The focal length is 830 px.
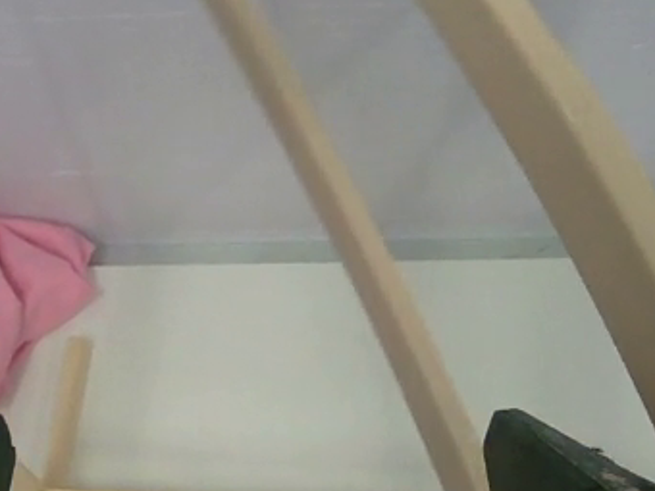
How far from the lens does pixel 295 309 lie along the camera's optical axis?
0.68 m

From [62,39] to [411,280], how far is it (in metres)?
0.33

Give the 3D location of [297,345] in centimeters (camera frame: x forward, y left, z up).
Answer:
(65.8, 2.5, -8.0)

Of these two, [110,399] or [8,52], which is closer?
[8,52]

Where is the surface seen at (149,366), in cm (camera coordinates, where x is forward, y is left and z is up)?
(64.6, 14.2, -9.6)

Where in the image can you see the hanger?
[565,181]

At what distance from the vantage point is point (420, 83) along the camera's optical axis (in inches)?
22.50

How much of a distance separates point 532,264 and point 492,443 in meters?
0.57

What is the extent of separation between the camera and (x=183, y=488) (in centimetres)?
59.3

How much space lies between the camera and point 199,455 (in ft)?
1.99

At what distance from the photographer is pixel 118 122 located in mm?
594

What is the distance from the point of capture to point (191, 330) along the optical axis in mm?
665

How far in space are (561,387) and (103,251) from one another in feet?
1.28

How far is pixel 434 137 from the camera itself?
61.6cm

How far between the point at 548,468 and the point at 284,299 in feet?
1.86

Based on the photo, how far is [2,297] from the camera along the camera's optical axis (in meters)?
0.62

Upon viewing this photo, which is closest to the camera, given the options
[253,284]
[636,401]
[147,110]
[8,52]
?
[8,52]

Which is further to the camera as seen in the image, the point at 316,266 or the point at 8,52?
the point at 316,266
